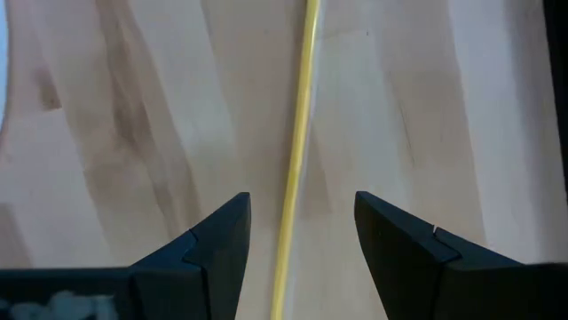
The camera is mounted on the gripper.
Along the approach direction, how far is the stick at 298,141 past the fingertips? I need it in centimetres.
5.8 centimetres
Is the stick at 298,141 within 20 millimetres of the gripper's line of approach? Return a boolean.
True
